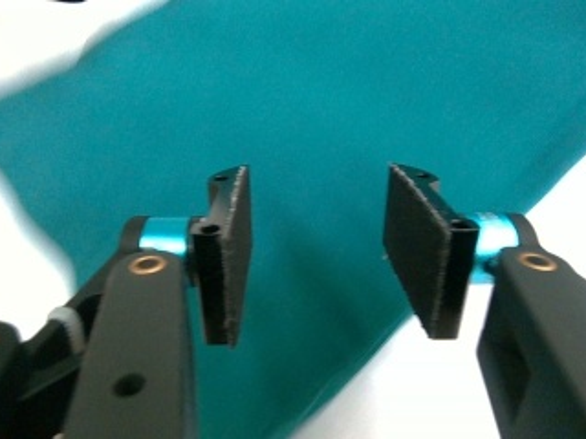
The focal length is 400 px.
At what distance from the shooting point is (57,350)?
6.4cm

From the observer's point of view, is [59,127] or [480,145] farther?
[59,127]

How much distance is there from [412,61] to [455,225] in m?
0.126

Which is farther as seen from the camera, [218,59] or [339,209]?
[218,59]

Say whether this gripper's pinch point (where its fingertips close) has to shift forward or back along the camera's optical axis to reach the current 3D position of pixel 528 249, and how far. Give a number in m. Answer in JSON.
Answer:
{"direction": "back", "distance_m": 0.034}

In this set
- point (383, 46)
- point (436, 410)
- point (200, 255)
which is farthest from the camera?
point (383, 46)

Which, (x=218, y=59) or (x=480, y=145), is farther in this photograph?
(x=218, y=59)

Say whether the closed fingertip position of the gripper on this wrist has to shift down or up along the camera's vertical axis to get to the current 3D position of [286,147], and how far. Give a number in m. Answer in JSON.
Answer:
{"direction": "up", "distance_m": 0.038}

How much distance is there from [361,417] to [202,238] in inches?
3.73

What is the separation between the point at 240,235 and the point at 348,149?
9.3 centimetres

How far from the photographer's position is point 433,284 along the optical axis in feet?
0.284

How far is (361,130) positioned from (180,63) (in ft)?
0.323

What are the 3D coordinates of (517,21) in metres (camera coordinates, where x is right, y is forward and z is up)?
(0.102, 0.182, 0.091)

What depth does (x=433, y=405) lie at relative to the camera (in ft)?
0.431

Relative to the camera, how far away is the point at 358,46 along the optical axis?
0.619ft

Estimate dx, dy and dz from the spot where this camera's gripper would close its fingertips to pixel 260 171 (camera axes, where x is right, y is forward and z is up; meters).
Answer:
(-0.021, 0.060, 0.027)

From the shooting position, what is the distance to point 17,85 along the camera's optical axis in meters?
0.206

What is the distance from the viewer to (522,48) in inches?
6.93

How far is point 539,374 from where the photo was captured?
2.30 inches

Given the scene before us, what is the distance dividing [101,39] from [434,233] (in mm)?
210

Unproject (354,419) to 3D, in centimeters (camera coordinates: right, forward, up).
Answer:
(2.1, 13.5, -6.8)

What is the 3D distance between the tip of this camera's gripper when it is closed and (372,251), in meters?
0.049

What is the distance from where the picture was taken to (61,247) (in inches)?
6.68

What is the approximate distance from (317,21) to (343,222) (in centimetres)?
10.7

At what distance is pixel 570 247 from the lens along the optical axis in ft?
0.445

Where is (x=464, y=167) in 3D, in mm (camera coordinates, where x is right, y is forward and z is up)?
(68, 159, 21)

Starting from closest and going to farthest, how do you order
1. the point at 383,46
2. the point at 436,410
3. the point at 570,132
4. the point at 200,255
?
1. the point at 200,255
2. the point at 436,410
3. the point at 570,132
4. the point at 383,46
